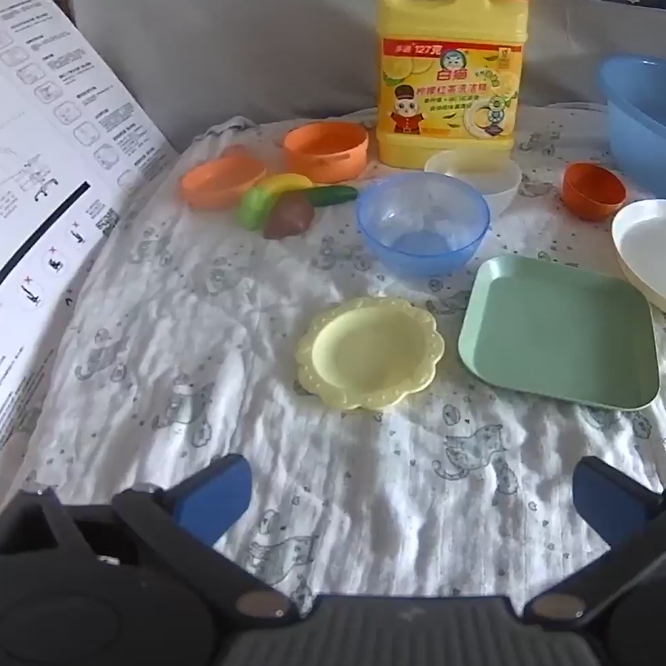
Q: Comparing the small dark orange bowl near (594,194) with the green square plate near (549,328), which is smaller in real life?
A: small dark orange bowl
Q: Judging by the image, which way, down or up, should the small yellow scalloped plate near (369,352) go to reach the small dark orange bowl near (594,194)?
A: up
Q: If the green square plate near (549,328) were slid to the small dark orange bowl near (594,194), which way would it move in the image, down or up?
A: up
Q: I need the small dark orange bowl near (594,194) at the small yellow scalloped plate near (369,352). Do I move it left or right in the picture?
A: left
Q: Taking the small yellow scalloped plate near (369,352) as the reference point, is the green square plate near (549,328) to the right or to the left in the picture?
A: right
Q: Does the small yellow scalloped plate near (369,352) have a width below 40 mm? (yes/no)
A: no
